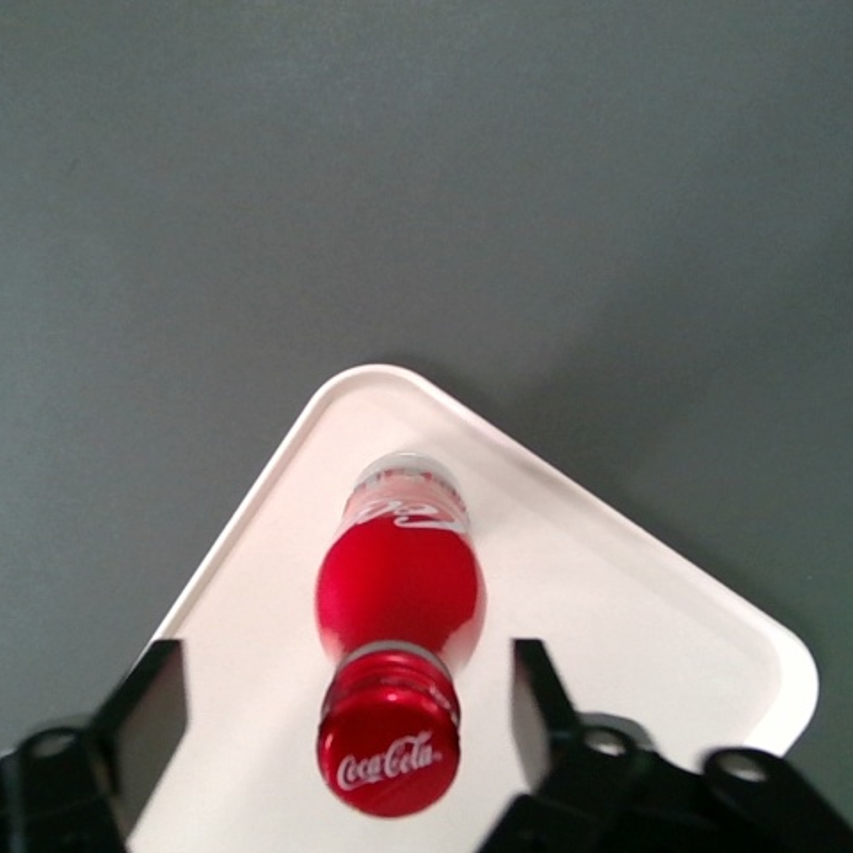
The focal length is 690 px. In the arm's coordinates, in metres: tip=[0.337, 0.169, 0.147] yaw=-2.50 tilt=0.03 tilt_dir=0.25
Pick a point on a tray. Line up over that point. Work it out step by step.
Tray: pixel (606, 605)
Where the gripper would land: (340, 662)
Offset right in the picture ~ 0.106 m
Offset up in the picture ~ -0.048 m (measured in the arm's xy plane; from this camera angle, the point appears above the landing spot)
Picture right, in the arm's axes = (cos(yaw), sin(yaw)) = (cos(-2.50), sin(-2.50)) = (-0.801, -0.598)
Picture up, in the arm's axes = (-sin(yaw), cos(yaw)) = (0.598, -0.801)
Move = offset right * picture right + offset up * picture up = 0.106 * (-0.801, -0.598) + (-0.048) * (0.598, -0.801) = (-0.114, -0.025) m
Goal = tip + move = (0.337, 0.169) + (-0.114, -0.025) = (0.223, 0.144) m
Distance to move = sqrt((-0.114)**2 + (-0.025)**2) = 0.117 m
Already lined up (within 0.02 m)? 0.117 >= 0.02, so no
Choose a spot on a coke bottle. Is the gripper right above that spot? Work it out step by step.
Coke bottle: pixel (398, 578)
Where the gripper would land: (340, 662)
Offset right in the picture ~ 0.013 m
Offset up in the picture ~ 0.009 m
Picture right, in the arm's axes = (cos(yaw), sin(yaw)) = (cos(-2.50), sin(-2.50)) = (-0.801, -0.598)
Picture up, in the arm's axes = (-sin(yaw), cos(yaw)) = (0.598, -0.801)
Move = offset right * picture right + offset up * picture up = 0.013 * (-0.801, -0.598) + 0.009 * (0.598, -0.801) = (-0.005, -0.015) m
Goal = tip + move = (0.337, 0.169) + (-0.005, -0.015) = (0.332, 0.154) m
Distance to move = sqrt((-0.005)**2 + (-0.015)**2) = 0.016 m
Lined up (within 0.02 m)? 0.016 < 0.02, so yes
